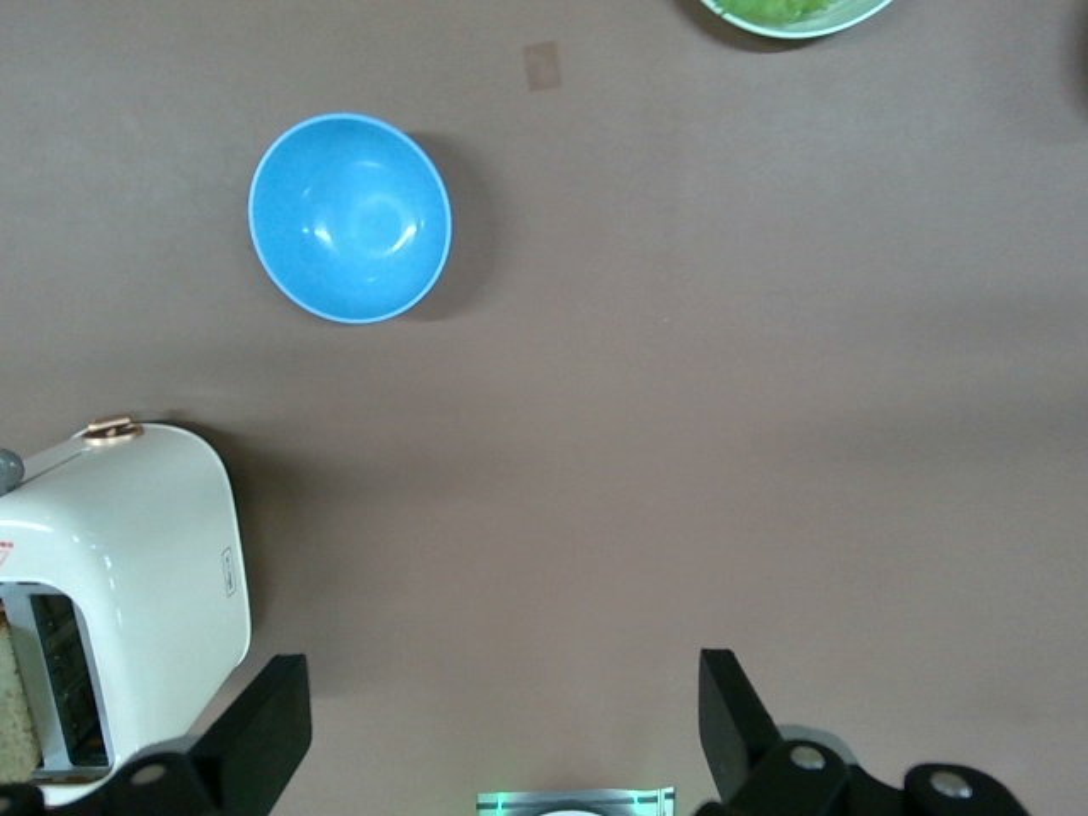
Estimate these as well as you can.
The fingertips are 374 mm off the table.
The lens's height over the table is 513 mm.
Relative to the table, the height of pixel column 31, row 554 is 166 mm.
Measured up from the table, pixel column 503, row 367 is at 0 mm.
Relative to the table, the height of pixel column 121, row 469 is 95 mm.
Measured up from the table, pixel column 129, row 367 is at 0 mm.
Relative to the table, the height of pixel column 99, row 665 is 169 mm.
